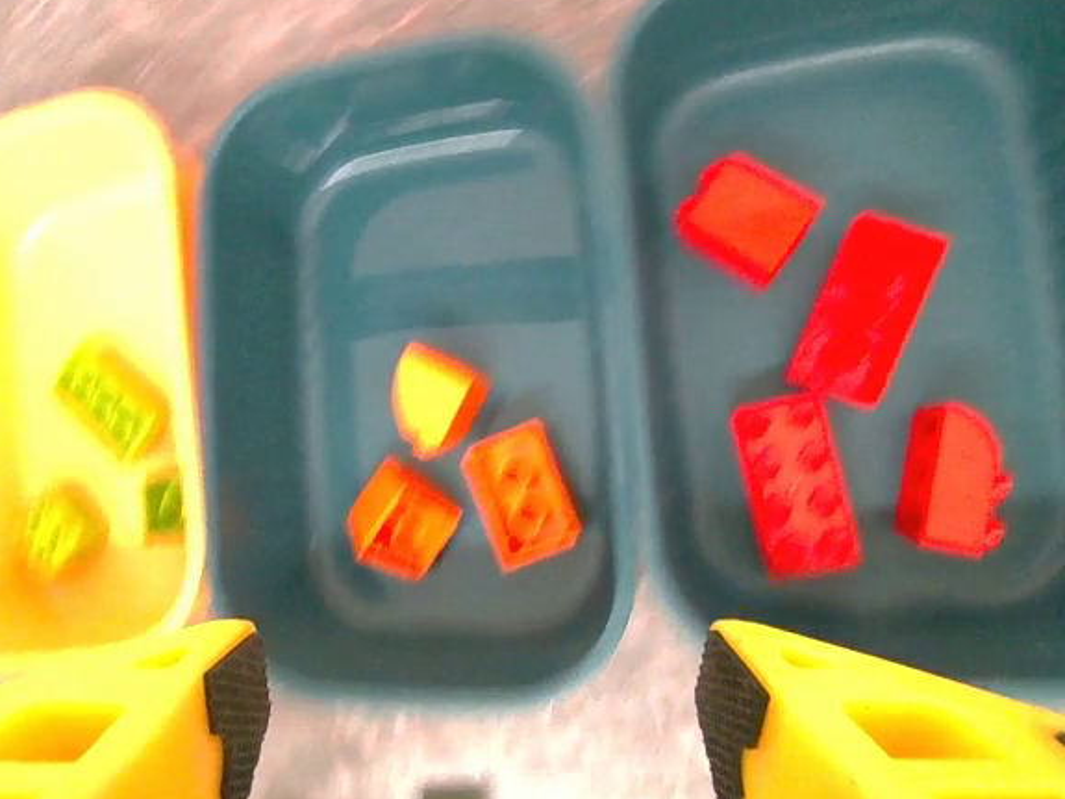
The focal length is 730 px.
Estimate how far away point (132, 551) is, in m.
0.363
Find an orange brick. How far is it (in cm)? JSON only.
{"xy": [512, 469], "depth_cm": 29.2}
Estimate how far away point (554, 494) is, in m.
0.283
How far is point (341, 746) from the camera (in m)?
0.328
